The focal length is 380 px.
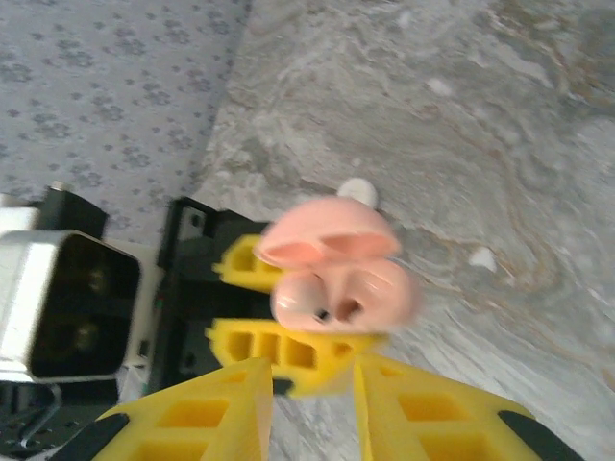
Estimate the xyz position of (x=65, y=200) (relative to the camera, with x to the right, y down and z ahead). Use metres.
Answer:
(-0.086, -0.011, 0.131)

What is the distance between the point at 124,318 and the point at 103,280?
19 mm

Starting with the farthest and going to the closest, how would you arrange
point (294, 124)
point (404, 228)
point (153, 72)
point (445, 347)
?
point (153, 72) → point (294, 124) → point (404, 228) → point (445, 347)

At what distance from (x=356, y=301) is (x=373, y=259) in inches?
0.56

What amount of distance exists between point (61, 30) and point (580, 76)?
0.66m

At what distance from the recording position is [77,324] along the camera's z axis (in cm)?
12.1

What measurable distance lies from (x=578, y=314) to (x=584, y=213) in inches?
2.83

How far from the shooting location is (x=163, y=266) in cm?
17.3

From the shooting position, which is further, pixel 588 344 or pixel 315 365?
pixel 588 344

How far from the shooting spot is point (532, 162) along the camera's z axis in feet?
0.98

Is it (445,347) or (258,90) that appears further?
(258,90)

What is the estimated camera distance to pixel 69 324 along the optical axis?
0.12 meters

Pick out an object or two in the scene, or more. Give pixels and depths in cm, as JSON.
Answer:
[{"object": "charging case", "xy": [338, 264], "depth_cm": 12.0}]

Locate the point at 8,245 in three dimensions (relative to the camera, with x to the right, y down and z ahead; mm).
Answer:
(-90, 4, 111)

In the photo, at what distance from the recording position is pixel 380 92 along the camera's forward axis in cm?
42.5

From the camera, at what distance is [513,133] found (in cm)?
31.2

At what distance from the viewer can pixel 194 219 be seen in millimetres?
187

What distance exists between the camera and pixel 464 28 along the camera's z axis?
36.7 cm
